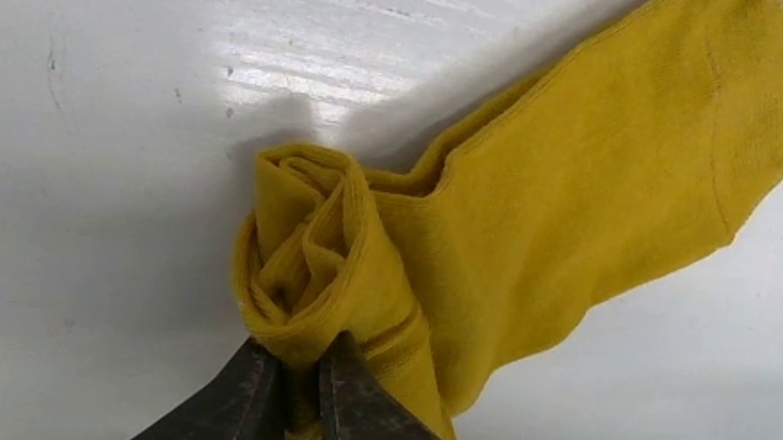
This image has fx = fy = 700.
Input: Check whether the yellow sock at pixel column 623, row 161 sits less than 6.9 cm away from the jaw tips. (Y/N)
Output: N
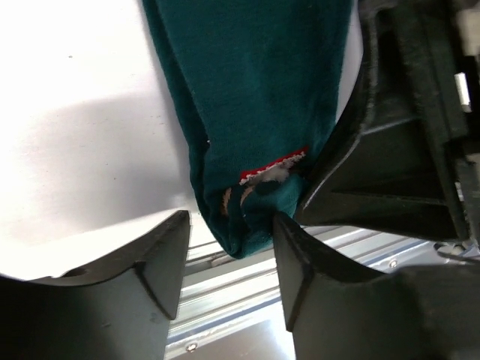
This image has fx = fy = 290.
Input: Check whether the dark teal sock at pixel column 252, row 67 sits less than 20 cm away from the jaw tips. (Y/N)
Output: Y
